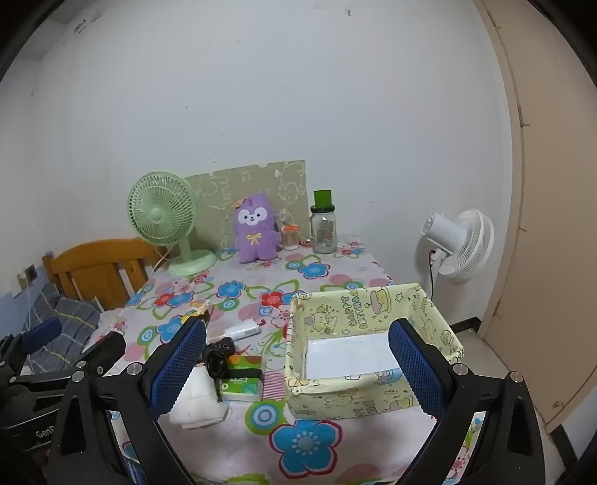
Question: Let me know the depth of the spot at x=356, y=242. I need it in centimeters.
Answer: 74.9 cm.

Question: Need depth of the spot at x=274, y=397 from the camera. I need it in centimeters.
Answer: 27.1 cm.

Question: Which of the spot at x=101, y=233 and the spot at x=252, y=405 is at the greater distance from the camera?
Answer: The spot at x=101, y=233.

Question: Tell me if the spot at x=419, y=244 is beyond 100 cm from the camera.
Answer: No.

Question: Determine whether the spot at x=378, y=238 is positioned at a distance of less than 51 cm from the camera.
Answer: No.

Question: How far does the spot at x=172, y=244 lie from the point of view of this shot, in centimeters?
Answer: 59.3 cm.

